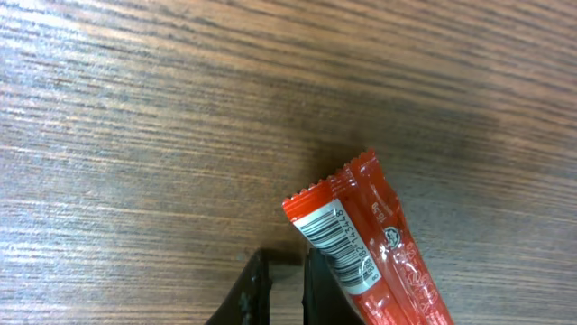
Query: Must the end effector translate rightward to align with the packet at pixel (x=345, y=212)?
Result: Yes
